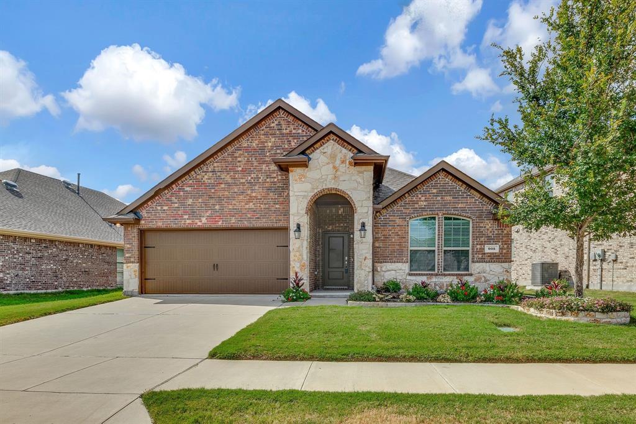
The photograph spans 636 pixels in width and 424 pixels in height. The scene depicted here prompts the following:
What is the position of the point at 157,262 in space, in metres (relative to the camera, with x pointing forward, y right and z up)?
(13.38, -5.87, -1.83)

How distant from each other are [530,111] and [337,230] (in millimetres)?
7909

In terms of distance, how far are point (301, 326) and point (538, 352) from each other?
413 cm

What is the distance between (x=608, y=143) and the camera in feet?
26.4

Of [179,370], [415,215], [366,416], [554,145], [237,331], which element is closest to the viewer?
[366,416]

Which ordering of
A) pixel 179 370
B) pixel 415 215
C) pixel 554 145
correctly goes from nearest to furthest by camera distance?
1. pixel 179 370
2. pixel 554 145
3. pixel 415 215

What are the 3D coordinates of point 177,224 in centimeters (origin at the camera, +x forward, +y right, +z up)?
(1315, -503, -46)

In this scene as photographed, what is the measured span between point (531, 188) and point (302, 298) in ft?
23.3

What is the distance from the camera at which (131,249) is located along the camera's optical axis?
13281 millimetres

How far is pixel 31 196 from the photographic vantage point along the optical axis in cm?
1783

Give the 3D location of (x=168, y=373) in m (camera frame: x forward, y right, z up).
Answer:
(5.11, -2.08, -2.26)

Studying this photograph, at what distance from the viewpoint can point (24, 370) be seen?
5445mm

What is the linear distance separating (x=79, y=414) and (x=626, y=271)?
19.6 m

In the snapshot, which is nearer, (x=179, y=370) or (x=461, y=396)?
(x=461, y=396)

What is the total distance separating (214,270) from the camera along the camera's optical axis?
13.1m

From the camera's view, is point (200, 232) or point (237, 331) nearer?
point (237, 331)

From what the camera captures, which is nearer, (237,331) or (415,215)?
(237,331)

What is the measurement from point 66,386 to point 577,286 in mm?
11086

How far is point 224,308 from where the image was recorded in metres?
10.2

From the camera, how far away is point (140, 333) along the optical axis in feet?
24.8

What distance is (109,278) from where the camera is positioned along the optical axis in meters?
19.1

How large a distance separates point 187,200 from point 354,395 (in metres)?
10.6

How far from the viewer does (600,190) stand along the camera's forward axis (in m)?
8.44
